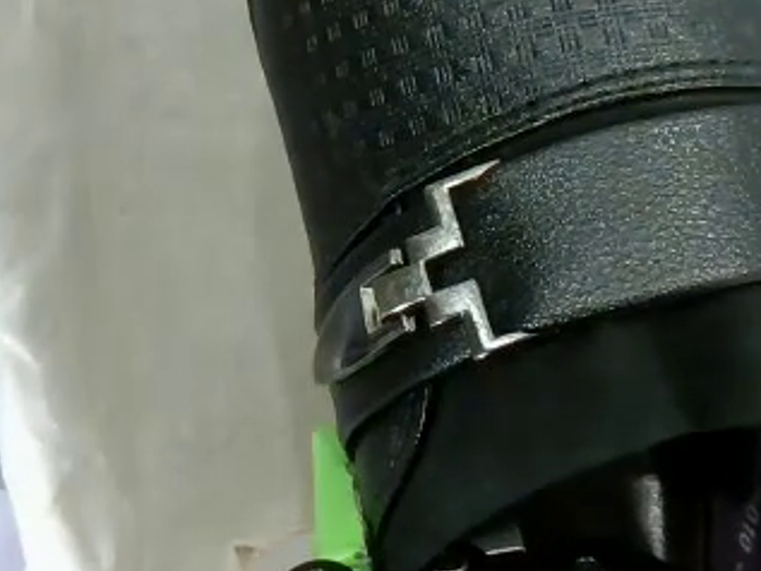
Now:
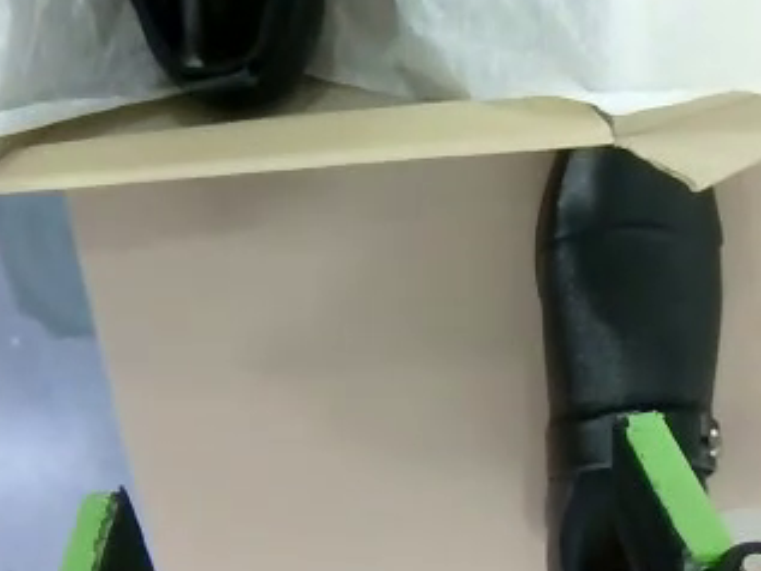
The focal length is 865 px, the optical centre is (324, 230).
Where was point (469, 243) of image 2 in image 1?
out of view
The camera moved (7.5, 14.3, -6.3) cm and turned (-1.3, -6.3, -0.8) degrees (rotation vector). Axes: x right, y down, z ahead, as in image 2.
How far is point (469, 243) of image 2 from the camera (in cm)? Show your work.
Same point in image 1: out of view, so can't triangulate
Estimated depth ≈ 39.8 cm
